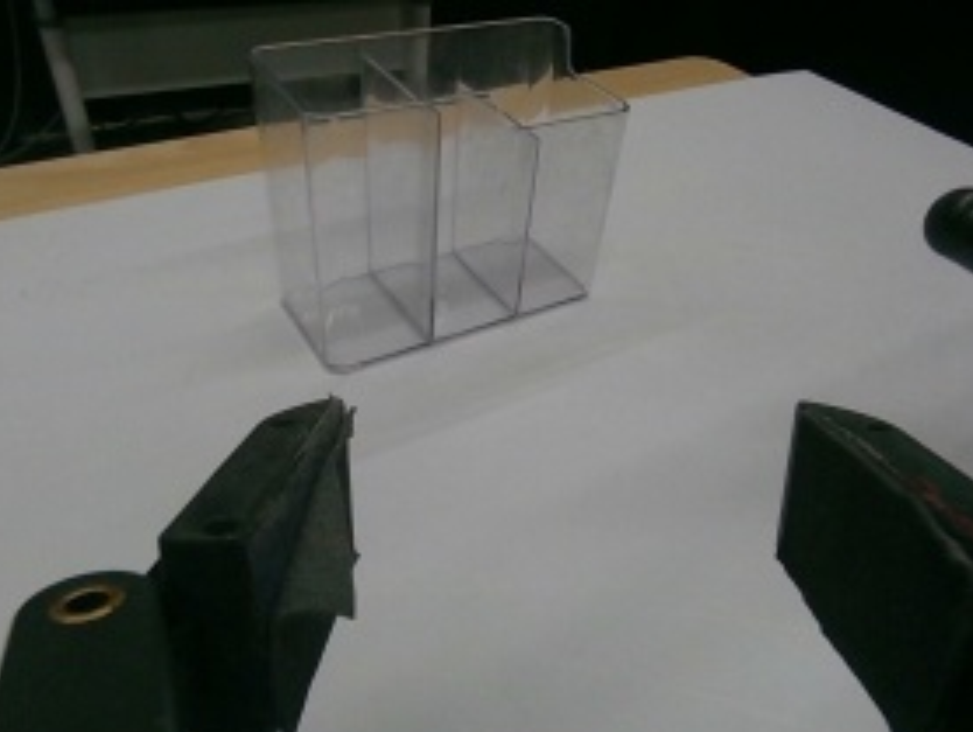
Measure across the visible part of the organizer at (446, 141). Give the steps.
Real size ≈ 13.1 cm
Edge pixels: (273, 212), (613, 166)
Size in the image = √((613 − 273)² + (212 − 166)²) = 343 px
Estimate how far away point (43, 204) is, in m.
0.397
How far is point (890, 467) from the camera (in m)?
0.081
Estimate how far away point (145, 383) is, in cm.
28.0
